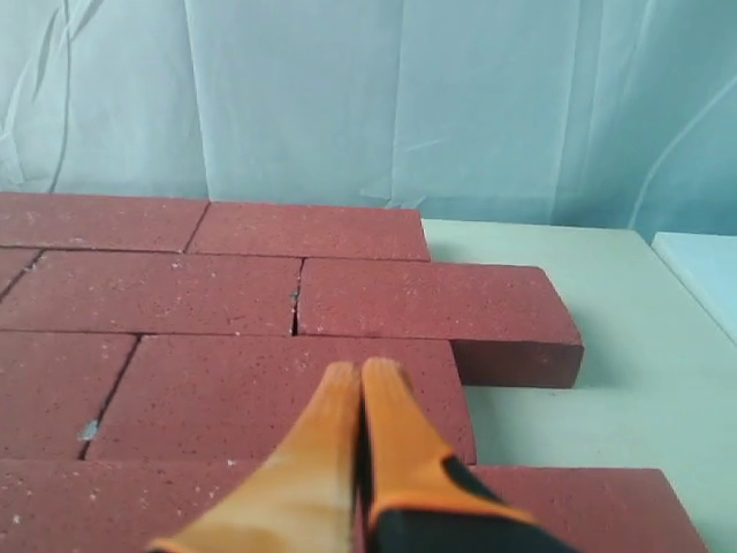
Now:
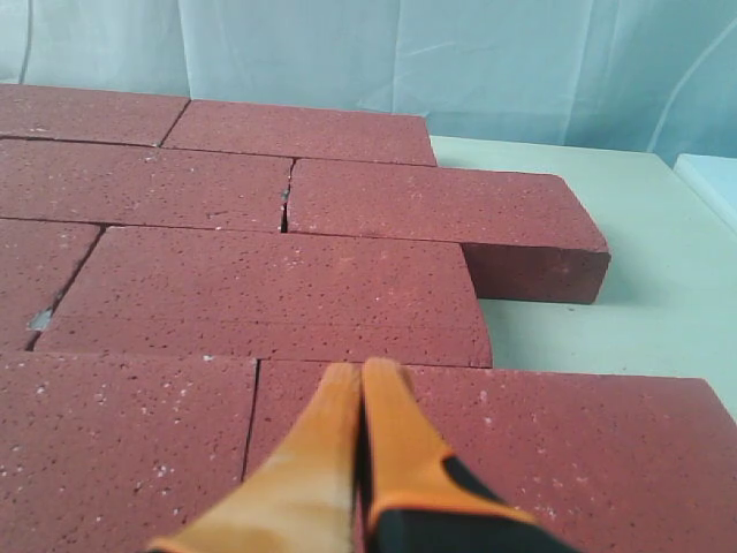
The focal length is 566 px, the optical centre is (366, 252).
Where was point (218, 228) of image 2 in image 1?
[237, 334]
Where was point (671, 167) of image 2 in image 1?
[650, 244]
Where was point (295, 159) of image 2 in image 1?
[303, 259]
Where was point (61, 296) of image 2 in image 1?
[105, 406]
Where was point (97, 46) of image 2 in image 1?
[125, 150]
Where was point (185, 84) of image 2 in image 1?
[204, 183]
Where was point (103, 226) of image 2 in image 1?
[138, 336]
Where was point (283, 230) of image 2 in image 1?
[294, 333]
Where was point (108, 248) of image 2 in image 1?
[144, 357]
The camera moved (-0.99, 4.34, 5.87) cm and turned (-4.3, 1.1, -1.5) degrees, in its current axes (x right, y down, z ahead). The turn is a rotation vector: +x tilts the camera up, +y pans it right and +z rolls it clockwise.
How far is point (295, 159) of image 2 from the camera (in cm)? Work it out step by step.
Match in image 1: (303, 259)
Lens distortion: small
Corrected for the turn = (303, 259) rotated by (4.3, -1.1, 1.5) degrees = (292, 215)
Parallax in y = 215 - 159 = 56 px
Pixels from centre = 215 - 252 = -37 px
Depth = (focal length * move down - pixels from centre * move ahead) / parallax = (566 * 4.34 - (-37) * 5.87) / 56 = (2456.44 - (-217.19)) / 56 = 2673.63 / 56 = 47.7 cm
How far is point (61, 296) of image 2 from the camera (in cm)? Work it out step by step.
Match in image 1: (105, 406)
Lens distortion: small
Corrected for the turn = (105, 406) rotated by (4.3, -1.1, 1.5) degrees = (93, 355)
Parallax in y = 355 - 296 = 59 px
Pixels from centre = 355 - 252 = 103 px
Depth = (focal length * move down - pixels from centre * move ahead) / parallax = (566 * 4.34 - 103 * 5.87) / 59 = (2456.44 - 604.61) / 59 = 1851.83 / 59 = 31.4 cm
